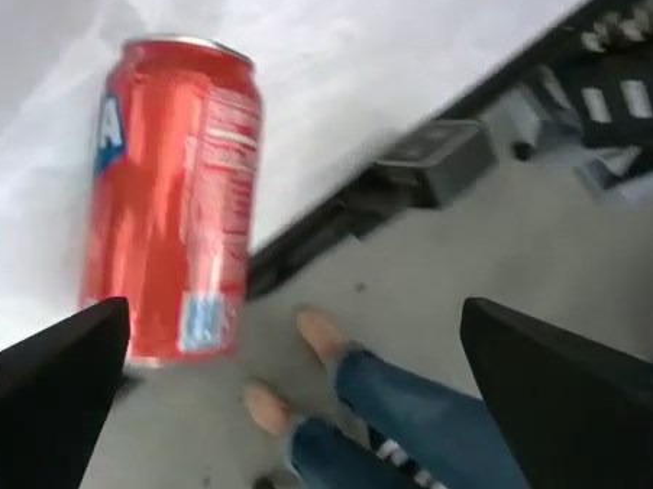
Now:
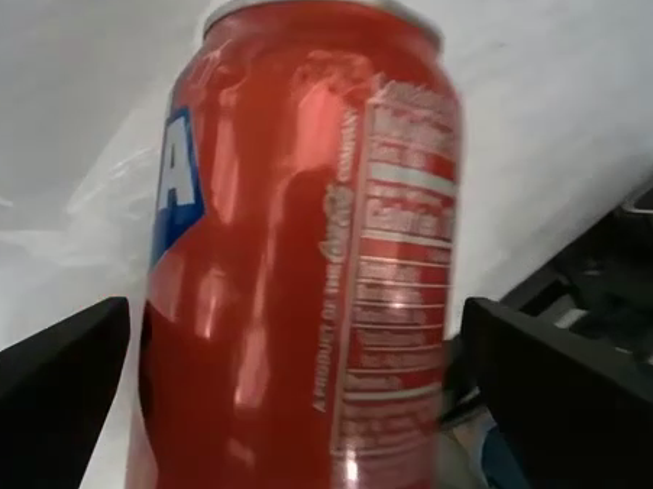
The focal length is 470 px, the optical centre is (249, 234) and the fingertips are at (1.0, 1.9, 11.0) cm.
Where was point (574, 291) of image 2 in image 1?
[348, 210]
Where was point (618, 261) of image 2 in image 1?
[370, 191]
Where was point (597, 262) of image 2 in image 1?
[361, 192]
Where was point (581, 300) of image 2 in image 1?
[350, 215]
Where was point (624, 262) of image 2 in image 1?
[378, 191]
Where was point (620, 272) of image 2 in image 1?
[369, 197]
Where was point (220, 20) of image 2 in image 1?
[134, 46]
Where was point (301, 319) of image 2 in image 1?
[172, 201]
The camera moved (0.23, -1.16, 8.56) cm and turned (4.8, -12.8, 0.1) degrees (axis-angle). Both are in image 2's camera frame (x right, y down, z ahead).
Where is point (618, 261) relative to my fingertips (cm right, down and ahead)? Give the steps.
In image 1: (370, 191)
Lens distortion: small
With the camera's turn undone = (370, 191) rotated by (-4.8, 12.8, -0.1) degrees = (490, 228)
Disparity in x = 490 - 618 = -128 px
Pixels from centre = 490 - 249 = 241 px
Depth = (focal length * move right - pixels from centre * move ahead) / disparity = (470 * 0.23 - 241 * 8.56) / (-128) = (108.1 - 2062.96) / (-128) = -1954.86 / (-128) = 15.3 cm
Right of the camera ~ 12.2 cm
Down from the camera ~ 0.9 cm
From the fingertips = (right, down, depth) - fingertips = (12.2, 0.9, 15.3) - (1.0, 1.9, 11.0) = (11.2, -1.0, 4.3) cm
Between the fingers? no
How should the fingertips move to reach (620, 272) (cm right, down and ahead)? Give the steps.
In image 1: (369, 197)
Lens distortion: small
With the camera's turn undone = (369, 197) rotated by (-4.8, 12.8, -0.1) degrees = (489, 235)
Disparity in x = 489 - 620 = -131 px
Pixels from centre = 489 - 249 = 240 px
Depth = (focal length * move right - pixels from centre * move ahead) / disparity = (470 * 0.23 - 240 * 8.56) / (-131) = (108.1 - 2054.4) / (-131) = -1946.3 / (-131) = 14.9 cm
Right of the camera ~ 12.0 cm
Down from the camera ~ 1.2 cm
From the fingertips = (right, down, depth) - fingertips = (12.0, 1.2, 14.9) - (1.0, 1.9, 11.0) = (11.0, -0.7, 3.9) cm
Between the fingers? no
